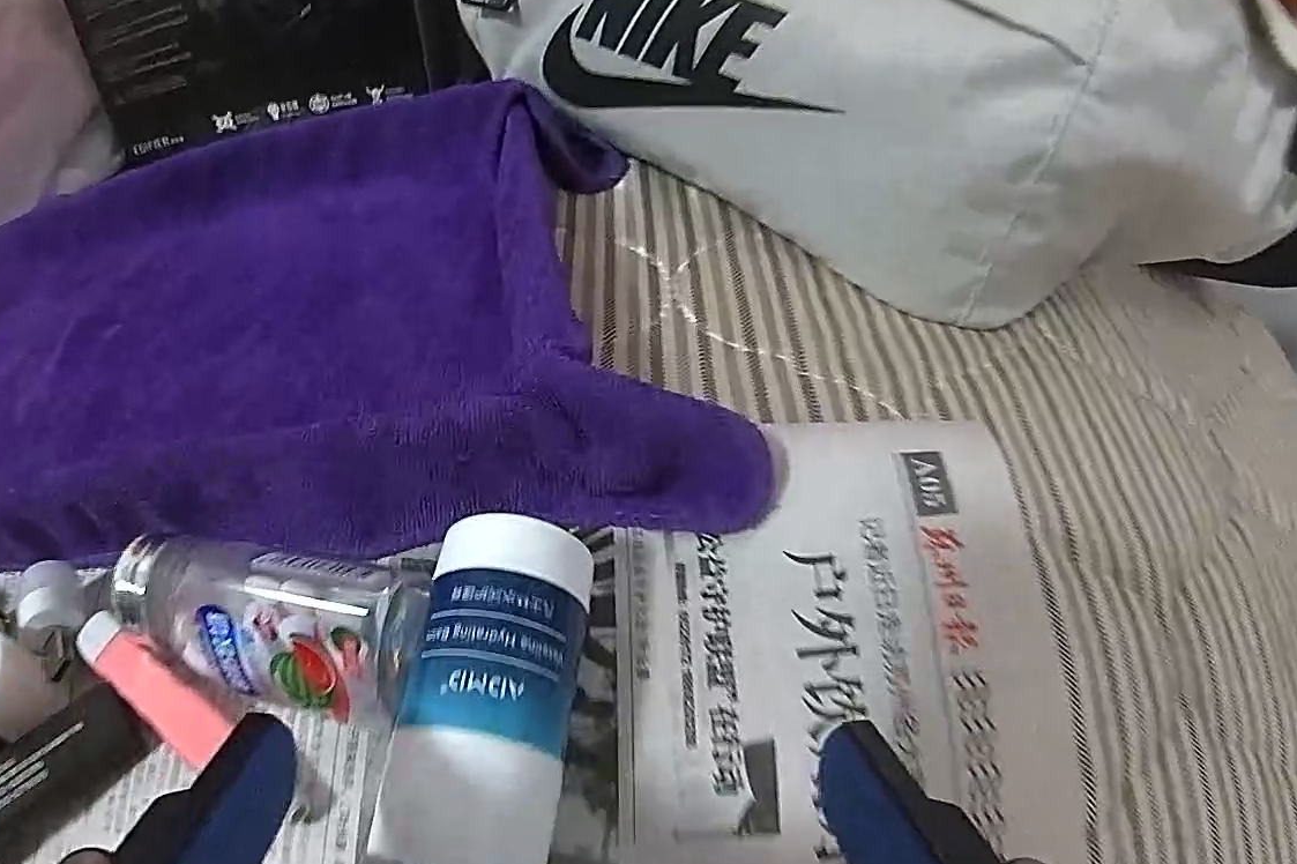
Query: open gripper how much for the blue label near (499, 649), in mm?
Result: 32 mm
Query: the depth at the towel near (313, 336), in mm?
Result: 232 mm
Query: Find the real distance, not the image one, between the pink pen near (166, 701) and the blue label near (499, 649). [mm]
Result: 92 mm
